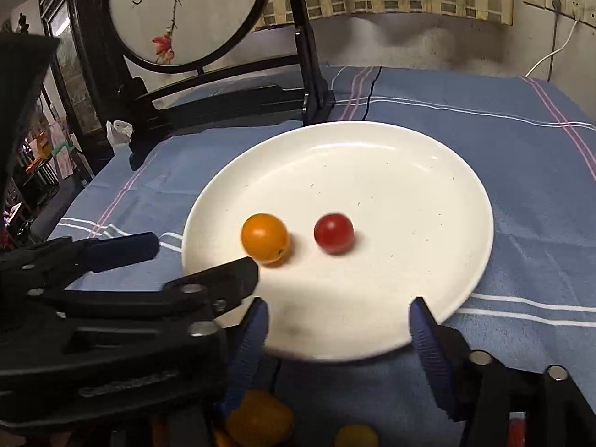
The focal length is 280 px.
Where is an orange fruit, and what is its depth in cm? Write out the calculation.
Position in the image: (265, 238)
Endpoints: (254, 214), (275, 261)
Span in pixels = √((275 - 254)² + (261 - 214)²) = 51 px
True span ≈ 3.8 cm
Distance from the camera = focal length × true span / span in pixels = 280 × 3.8 / 51 = 20.9 cm
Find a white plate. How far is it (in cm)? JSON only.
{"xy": [415, 203], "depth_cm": 24.8}
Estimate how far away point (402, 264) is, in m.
0.209
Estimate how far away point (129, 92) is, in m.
0.356
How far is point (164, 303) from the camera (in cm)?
6.9
